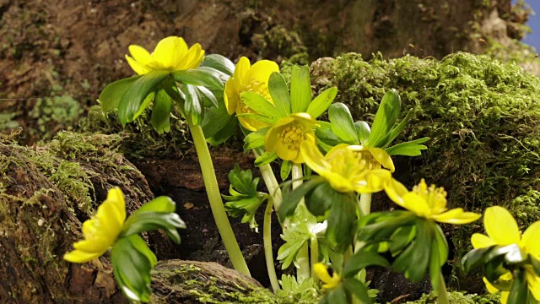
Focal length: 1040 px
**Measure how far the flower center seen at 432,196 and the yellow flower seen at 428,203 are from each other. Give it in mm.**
Approximately 3 millimeters.

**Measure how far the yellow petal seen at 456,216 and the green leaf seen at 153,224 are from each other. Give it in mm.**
Approximately 100 millimeters.

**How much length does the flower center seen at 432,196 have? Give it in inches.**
I'd say 0.5 inches.

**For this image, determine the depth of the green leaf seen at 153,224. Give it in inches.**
About 13.6 inches from the camera.

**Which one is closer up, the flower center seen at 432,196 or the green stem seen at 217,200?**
That would be the flower center.

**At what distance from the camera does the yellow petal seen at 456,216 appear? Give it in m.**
The depth is 0.336 meters.

